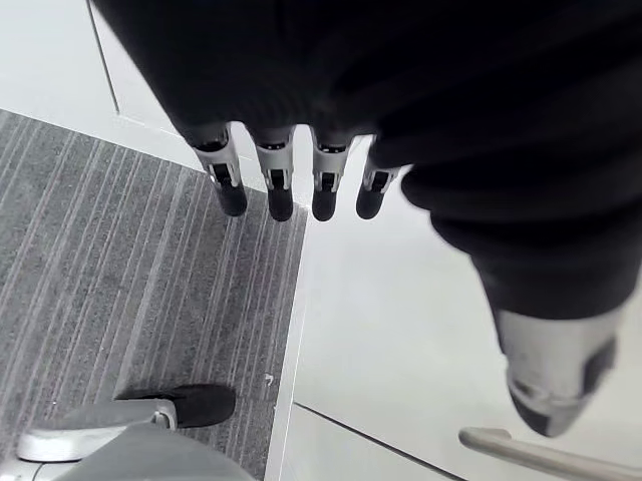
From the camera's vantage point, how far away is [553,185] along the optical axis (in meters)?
0.057

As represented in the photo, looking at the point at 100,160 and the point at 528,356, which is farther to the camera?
the point at 100,160

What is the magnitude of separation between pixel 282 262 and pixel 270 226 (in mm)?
86

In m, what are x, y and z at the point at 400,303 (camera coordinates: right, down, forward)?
(0.087, 0.068, 0.367)

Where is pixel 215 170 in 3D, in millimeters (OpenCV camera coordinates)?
(-48, -32, 130)

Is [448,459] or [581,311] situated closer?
[581,311]

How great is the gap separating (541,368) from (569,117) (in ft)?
0.266

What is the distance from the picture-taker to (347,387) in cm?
41.7

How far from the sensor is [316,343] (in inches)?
21.03

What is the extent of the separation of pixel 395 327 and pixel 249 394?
380 millimetres

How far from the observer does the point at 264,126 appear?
7.9 cm

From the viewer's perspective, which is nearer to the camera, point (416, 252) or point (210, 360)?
point (416, 252)

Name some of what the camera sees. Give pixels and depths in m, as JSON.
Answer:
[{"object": "grey striped mat", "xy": [121, 282], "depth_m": 0.559}]

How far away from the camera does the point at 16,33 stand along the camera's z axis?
386 mm

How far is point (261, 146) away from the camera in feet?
0.440

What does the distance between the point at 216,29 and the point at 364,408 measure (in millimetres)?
405

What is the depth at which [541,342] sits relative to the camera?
8.5 centimetres

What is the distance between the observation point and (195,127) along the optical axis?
0.083 m
